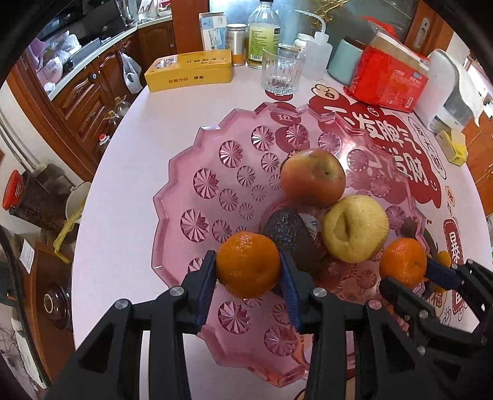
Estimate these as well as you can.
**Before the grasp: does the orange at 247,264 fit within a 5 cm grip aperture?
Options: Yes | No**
Yes

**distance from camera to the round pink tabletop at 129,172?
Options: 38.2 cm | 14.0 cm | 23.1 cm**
23.1 cm

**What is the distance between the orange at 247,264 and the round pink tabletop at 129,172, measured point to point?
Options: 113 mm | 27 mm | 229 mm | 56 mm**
229 mm

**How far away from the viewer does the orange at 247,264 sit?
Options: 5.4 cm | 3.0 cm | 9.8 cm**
9.8 cm

